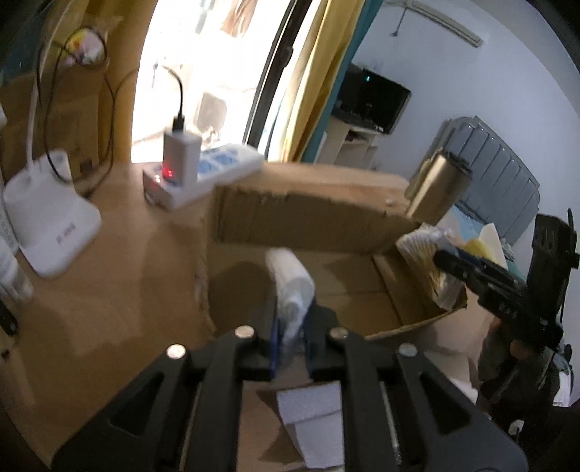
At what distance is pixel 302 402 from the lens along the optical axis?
123 mm

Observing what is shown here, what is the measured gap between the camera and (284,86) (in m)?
0.991

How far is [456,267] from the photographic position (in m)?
0.160

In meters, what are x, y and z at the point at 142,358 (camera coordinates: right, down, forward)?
(-0.105, 0.089, 0.115)

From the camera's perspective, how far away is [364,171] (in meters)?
0.524

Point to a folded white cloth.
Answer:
(290, 276)

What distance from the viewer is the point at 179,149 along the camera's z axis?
0.641 feet

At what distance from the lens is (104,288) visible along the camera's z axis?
137mm

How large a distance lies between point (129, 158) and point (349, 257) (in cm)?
43.5

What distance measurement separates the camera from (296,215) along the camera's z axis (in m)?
0.207

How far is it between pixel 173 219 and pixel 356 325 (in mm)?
220

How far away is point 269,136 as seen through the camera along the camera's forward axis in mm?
1184

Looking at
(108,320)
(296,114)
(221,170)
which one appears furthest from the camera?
(296,114)

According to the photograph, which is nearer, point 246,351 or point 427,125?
point 246,351

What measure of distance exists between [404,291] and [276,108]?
1162 mm

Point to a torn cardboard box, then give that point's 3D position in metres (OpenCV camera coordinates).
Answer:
(301, 214), at (0.012, -0.019, 0.207)

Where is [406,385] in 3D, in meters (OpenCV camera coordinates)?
(0.034, 0.043, 0.047)

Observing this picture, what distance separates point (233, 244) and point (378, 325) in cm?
16.8

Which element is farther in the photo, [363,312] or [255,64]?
[255,64]

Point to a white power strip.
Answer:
(210,171)
